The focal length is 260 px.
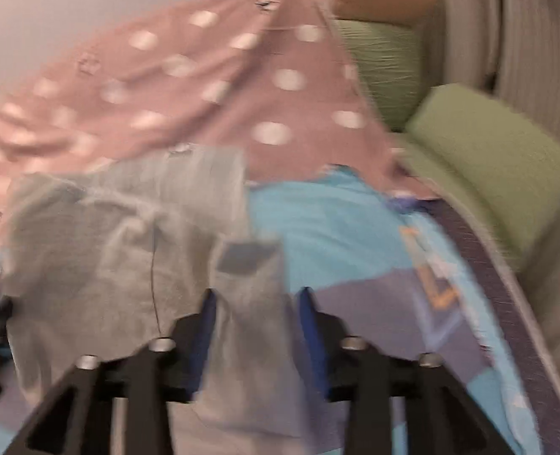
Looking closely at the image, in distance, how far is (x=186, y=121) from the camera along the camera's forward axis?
560 mm

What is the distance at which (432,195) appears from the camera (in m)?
0.434

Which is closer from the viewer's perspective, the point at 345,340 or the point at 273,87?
the point at 345,340

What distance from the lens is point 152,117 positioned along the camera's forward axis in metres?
0.572

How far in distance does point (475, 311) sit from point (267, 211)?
0.333 m

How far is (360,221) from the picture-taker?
0.346m

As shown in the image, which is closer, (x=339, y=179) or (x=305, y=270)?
(x=305, y=270)

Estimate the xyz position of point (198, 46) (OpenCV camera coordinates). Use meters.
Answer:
(-0.226, -0.530, 0.595)

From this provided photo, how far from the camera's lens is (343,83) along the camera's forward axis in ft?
2.062

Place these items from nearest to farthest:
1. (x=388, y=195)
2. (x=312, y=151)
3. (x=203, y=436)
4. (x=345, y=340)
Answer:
(x=345, y=340) → (x=203, y=436) → (x=388, y=195) → (x=312, y=151)

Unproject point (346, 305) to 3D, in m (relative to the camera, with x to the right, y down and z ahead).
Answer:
(0.068, 0.077, 0.248)

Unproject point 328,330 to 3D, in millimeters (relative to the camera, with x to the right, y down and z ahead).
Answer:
(18, 36, 86)

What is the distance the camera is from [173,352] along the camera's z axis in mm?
70

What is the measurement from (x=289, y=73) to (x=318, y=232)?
506 mm

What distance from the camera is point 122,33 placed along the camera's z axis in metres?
0.558

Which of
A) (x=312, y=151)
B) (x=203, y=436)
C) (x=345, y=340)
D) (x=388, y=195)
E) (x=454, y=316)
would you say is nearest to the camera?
(x=345, y=340)

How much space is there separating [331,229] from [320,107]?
0.408m

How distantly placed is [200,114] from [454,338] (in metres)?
0.651

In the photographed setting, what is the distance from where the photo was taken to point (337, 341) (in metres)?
0.079

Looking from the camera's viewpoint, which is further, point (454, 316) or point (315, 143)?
point (315, 143)

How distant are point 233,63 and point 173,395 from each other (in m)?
0.727

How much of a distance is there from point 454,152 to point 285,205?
50.0cm

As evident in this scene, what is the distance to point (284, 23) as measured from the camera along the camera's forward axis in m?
0.603
